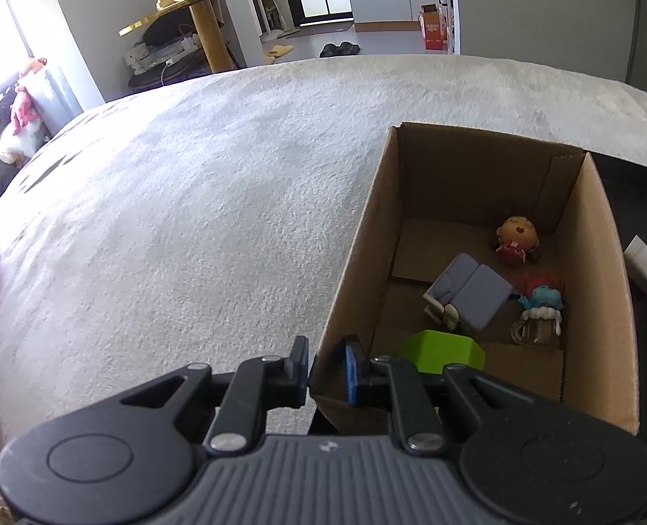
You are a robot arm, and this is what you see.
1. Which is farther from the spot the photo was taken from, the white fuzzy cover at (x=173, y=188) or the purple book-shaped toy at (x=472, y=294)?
The white fuzzy cover
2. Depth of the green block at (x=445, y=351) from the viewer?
6.0 inches
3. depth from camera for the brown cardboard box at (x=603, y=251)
5.4 inches
